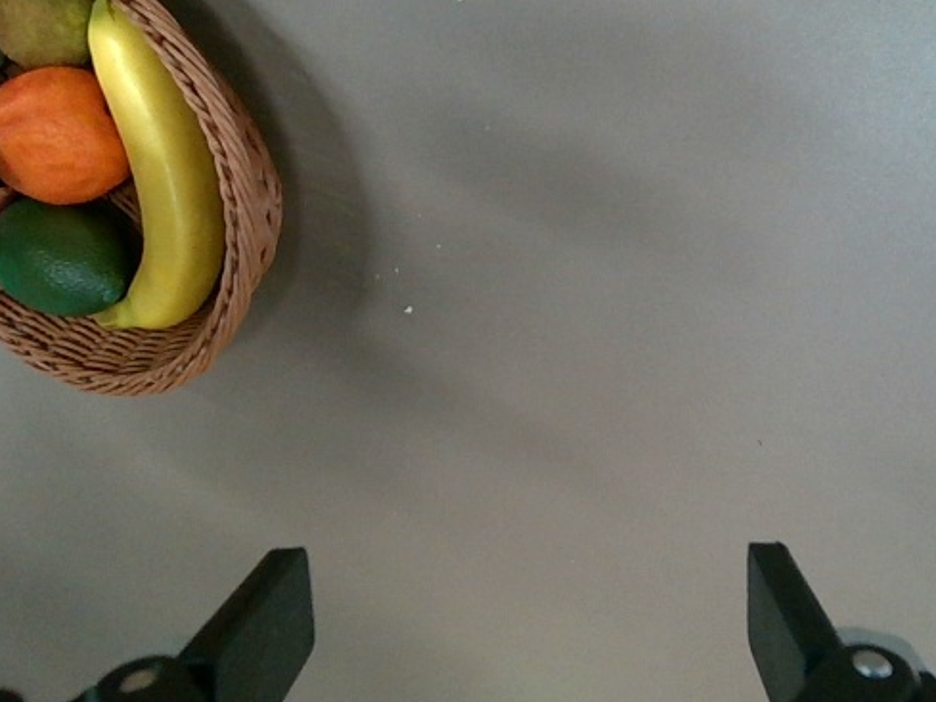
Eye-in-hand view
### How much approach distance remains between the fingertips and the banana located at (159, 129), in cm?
24.4cm

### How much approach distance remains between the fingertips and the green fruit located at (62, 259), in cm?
25.9cm

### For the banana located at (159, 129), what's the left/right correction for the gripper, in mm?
Left by 210mm

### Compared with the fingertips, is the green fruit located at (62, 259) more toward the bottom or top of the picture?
Top

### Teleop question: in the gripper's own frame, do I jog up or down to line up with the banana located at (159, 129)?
Up

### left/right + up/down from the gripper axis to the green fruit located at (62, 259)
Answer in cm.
Left by 27.8cm; up by 4.8cm

